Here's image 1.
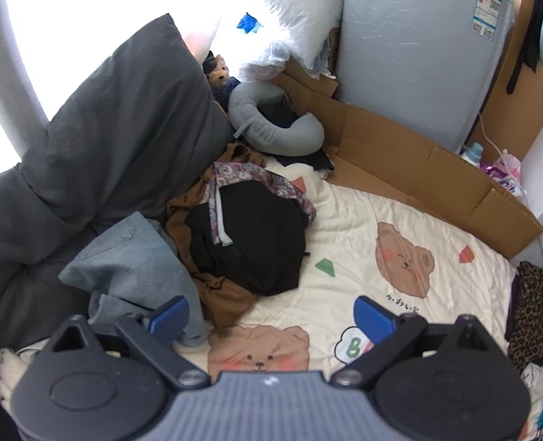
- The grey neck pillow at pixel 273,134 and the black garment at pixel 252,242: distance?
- about 31.7 cm
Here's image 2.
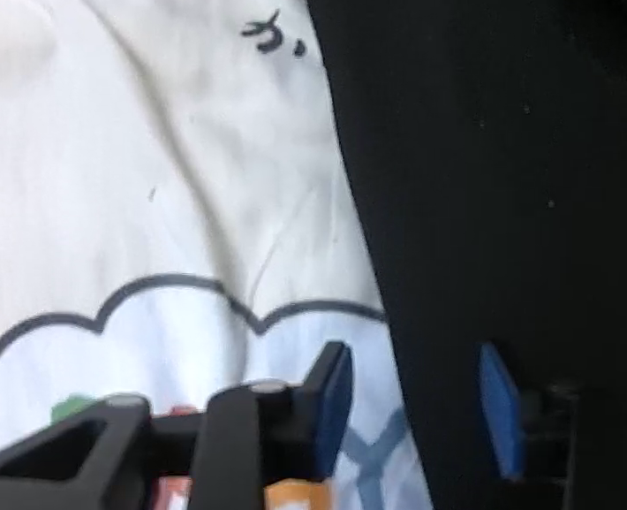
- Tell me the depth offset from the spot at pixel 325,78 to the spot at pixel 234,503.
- about -15.3 cm
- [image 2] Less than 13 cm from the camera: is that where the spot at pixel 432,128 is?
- no
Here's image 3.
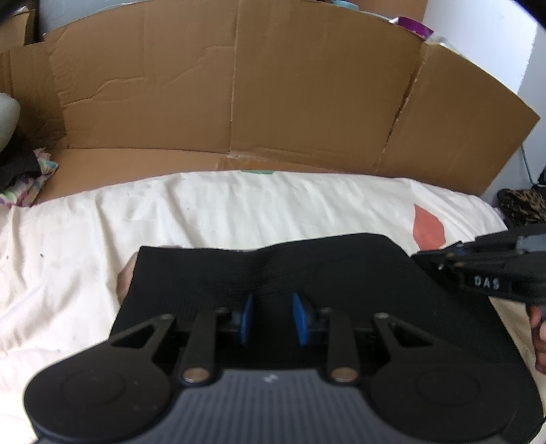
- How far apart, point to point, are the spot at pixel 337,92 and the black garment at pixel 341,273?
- about 19.2 cm
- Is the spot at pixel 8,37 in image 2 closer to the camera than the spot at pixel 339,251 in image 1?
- yes
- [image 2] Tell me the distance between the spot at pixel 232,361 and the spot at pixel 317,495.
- about 5.2 cm
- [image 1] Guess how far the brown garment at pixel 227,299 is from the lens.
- about 54.3 cm
